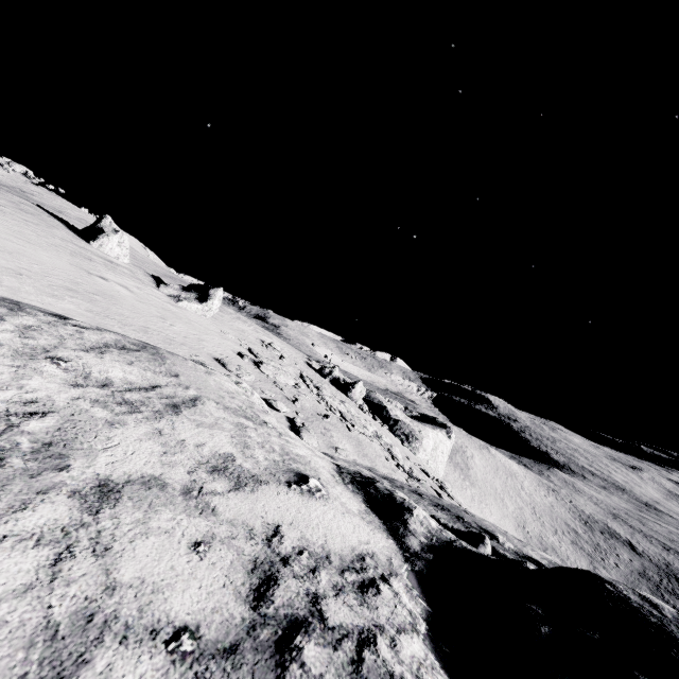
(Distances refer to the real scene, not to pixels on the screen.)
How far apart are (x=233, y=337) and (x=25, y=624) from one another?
21.6 metres

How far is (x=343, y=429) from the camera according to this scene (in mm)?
22188

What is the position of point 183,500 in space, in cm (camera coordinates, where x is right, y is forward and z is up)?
(-229, 496, -235)

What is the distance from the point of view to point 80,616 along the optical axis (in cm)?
313

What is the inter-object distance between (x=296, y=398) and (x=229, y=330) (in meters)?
9.66

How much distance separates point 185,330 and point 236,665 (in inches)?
640

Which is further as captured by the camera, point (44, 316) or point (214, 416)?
point (44, 316)

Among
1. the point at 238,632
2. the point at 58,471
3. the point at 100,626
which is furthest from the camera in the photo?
the point at 58,471

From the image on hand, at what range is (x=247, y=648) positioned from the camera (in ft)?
11.5

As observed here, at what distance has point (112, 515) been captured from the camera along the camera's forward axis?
420 centimetres

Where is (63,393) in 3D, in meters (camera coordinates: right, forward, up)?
(-4.83, 5.94, -0.94)

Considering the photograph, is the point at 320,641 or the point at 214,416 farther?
the point at 214,416

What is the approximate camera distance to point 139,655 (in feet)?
10.1

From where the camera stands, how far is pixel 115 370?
754cm

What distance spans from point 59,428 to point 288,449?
15.2ft

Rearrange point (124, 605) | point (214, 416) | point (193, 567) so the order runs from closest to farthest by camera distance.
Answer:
point (124, 605) < point (193, 567) < point (214, 416)

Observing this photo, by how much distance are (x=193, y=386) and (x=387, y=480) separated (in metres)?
10.2

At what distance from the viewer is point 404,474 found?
2309 cm

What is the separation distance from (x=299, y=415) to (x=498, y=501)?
216 feet

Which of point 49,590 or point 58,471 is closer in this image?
point 49,590

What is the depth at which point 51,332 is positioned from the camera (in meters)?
7.82

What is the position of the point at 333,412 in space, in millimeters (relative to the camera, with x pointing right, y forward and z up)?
(-420, 24453, -5234)

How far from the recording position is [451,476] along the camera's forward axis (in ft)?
203
